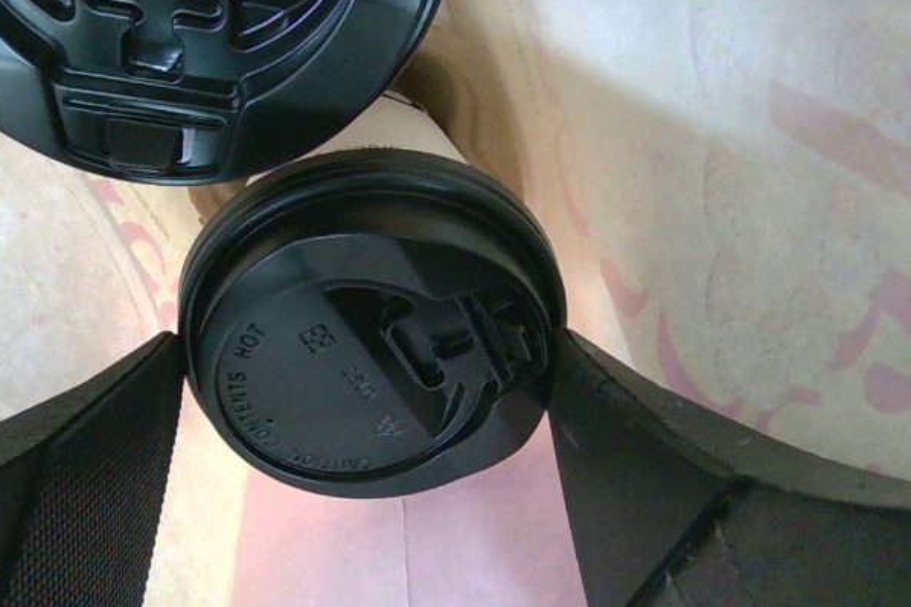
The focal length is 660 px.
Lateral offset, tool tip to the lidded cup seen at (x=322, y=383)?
9mm to the left
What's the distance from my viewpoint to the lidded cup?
134mm
